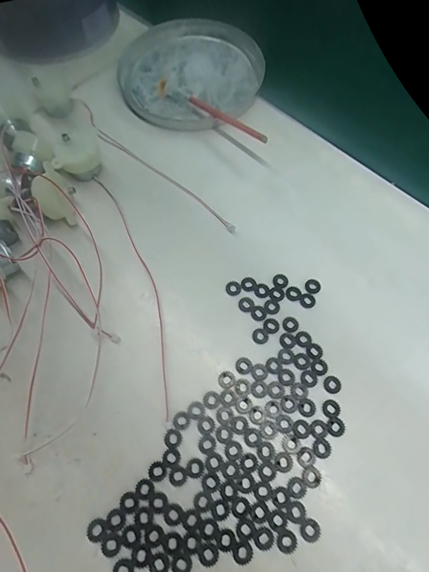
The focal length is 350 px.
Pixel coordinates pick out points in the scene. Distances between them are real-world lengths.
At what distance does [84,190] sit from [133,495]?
0.698 ft

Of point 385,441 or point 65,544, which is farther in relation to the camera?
point 385,441

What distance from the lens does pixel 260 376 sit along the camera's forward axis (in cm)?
21.9

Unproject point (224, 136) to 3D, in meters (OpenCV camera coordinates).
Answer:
(0.009, -0.129, 0.303)

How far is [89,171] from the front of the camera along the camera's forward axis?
0.271 metres

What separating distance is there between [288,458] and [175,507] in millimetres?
68

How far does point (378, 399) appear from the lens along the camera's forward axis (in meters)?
0.213

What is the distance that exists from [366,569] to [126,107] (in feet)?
1.280

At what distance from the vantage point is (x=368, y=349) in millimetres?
226

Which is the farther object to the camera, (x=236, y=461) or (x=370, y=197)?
(x=370, y=197)

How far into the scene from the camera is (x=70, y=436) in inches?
8.01

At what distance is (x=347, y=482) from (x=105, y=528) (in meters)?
0.134

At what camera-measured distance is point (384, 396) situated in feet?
0.701

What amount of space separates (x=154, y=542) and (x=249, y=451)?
0.223ft

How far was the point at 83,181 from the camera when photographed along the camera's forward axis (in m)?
0.275

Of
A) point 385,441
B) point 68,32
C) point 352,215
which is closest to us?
point 385,441

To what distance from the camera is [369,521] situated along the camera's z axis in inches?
7.44

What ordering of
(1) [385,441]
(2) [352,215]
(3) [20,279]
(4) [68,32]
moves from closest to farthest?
1. (1) [385,441]
2. (3) [20,279]
3. (2) [352,215]
4. (4) [68,32]

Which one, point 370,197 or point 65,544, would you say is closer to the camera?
point 65,544

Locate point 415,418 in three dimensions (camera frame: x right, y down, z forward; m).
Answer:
(0.120, 0.079, 0.209)

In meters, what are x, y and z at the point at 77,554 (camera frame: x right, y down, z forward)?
(-0.071, 0.139, 0.181)

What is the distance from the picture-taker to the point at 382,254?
0.256m

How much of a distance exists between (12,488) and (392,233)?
0.296 metres
